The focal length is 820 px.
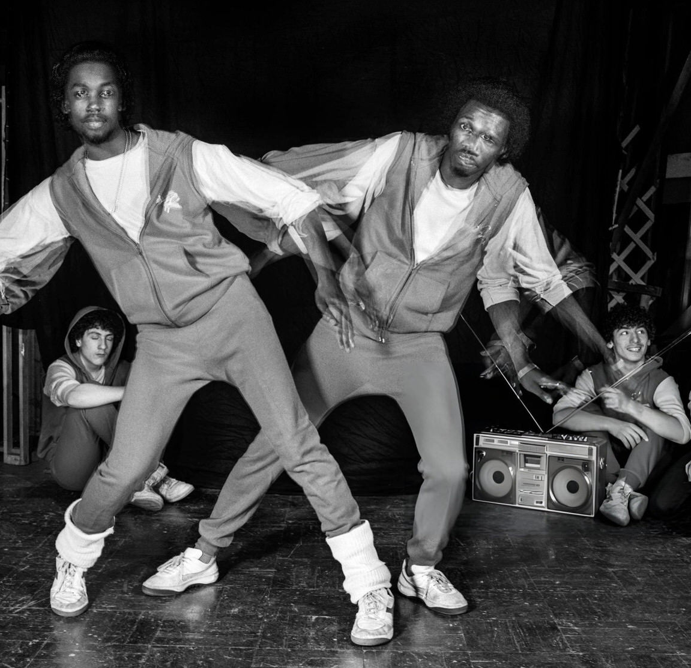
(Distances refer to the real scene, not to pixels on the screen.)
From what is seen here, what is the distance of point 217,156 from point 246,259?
1.13 ft

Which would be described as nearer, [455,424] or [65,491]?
[455,424]

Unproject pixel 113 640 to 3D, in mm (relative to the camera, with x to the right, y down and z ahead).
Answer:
(-712, 942, 2537)

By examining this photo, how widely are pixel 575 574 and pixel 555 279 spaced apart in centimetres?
116

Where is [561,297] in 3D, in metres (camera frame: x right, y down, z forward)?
(0.76, -0.13, 2.90)

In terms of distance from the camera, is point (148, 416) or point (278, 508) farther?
point (278, 508)

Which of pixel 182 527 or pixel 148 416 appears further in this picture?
pixel 182 527

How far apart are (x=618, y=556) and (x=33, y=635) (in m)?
2.25

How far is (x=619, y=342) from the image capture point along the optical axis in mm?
3768

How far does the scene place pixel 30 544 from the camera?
340 centimetres

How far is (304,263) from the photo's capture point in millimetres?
4391

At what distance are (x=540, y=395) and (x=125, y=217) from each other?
152cm

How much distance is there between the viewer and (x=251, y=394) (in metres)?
2.60

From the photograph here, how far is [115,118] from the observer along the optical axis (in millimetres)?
2568

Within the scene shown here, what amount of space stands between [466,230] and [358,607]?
1284mm

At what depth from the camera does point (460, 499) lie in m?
2.71

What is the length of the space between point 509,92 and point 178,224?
1152mm

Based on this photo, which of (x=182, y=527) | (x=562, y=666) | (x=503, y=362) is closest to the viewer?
(x=562, y=666)

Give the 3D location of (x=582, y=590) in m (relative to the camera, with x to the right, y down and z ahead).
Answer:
(0.86, 0.93, 3.02)

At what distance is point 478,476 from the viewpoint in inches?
165

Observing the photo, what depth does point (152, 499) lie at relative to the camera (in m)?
3.87

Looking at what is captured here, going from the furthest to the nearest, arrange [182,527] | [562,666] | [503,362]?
[182,527]
[503,362]
[562,666]

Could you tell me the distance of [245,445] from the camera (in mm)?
4438
